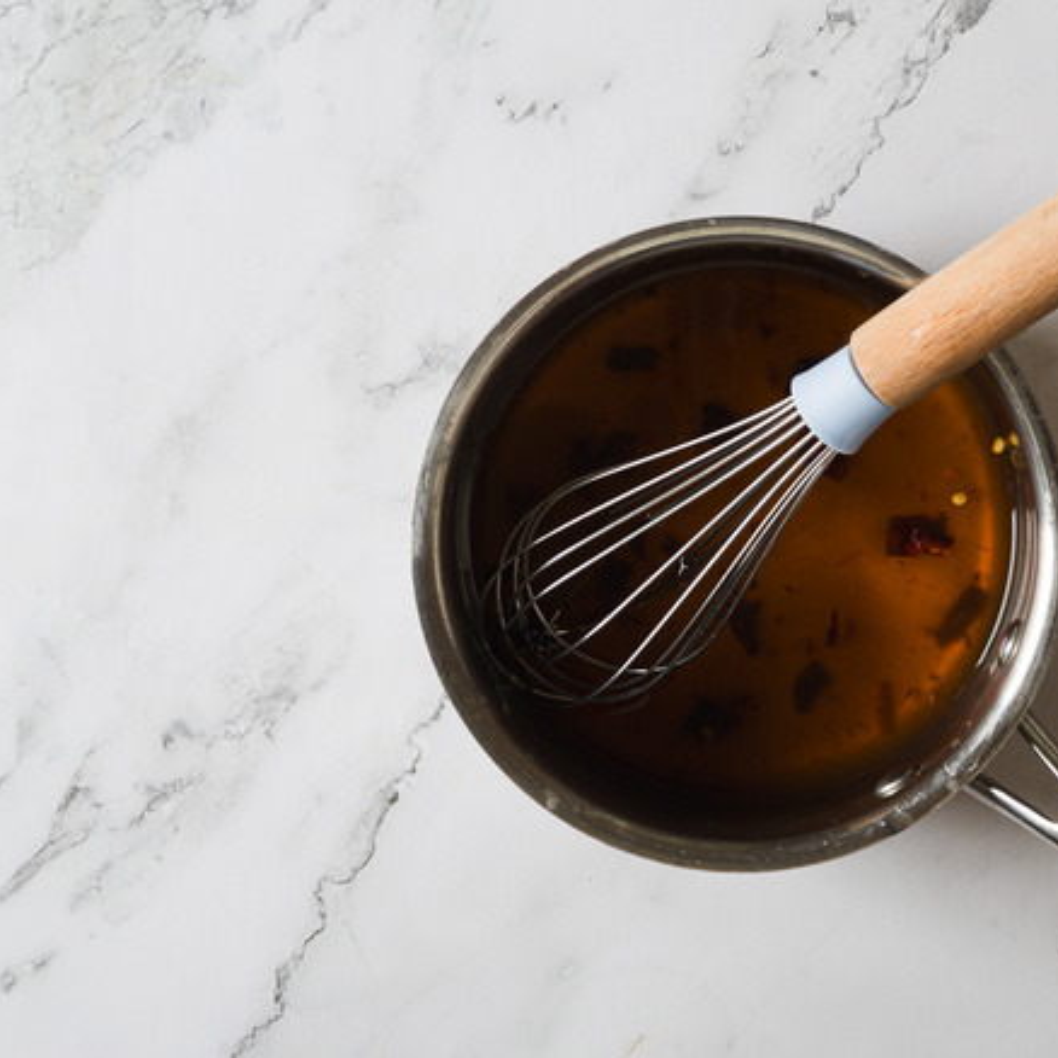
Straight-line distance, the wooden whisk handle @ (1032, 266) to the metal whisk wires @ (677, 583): 7 inches.
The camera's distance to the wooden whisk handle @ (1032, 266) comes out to 18 inches.
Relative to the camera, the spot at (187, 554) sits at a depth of 24 inches.
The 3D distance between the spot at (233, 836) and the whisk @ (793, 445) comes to 9 inches.
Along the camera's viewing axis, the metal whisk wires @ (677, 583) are 22 inches out.
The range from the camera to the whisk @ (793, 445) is 22 inches.
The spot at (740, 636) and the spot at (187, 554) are 7 inches apart.
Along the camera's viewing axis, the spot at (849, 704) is 23 inches out.
